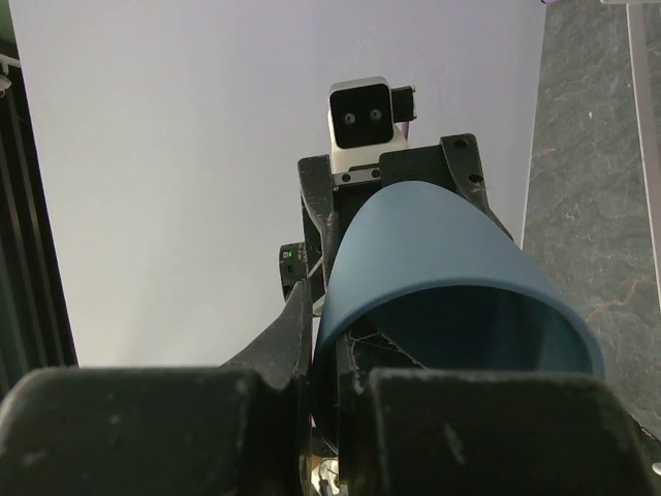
**Question:** Camera-wise, the spot at pixel column 268, row 412 or the spot at pixel column 208, row 122, which is closer?
**Answer:** spot at pixel column 268, row 412

**Question:** Less than 100cm between the lens and the spot at pixel column 76, row 67? Reply YES or NO.
**Answer:** YES.

**Question:** the camera and the spot at pixel column 214, row 191 more than 50cm apart? Reply YES or NO.
**Answer:** YES.

**Question:** How far is the spot at pixel column 470, row 149 from where the picture was taken, in centimeters? Just the number.
**Answer:** 24.3

**Question:** Guess how far the spot at pixel column 74, row 80 is from the lens. I need it in centimeters. Just the number.
**Answer:** 72.9

**Question:** Depth reading at the spot at pixel column 289, row 27, in centimeters? Just the number.
**Answer:** 72.3

**Question:** Measure the straight-line distance from the spot at pixel column 214, row 191 to the spot at pixel column 74, row 80. I need it in centimeters. Just the number.
**Answer:** 31.5

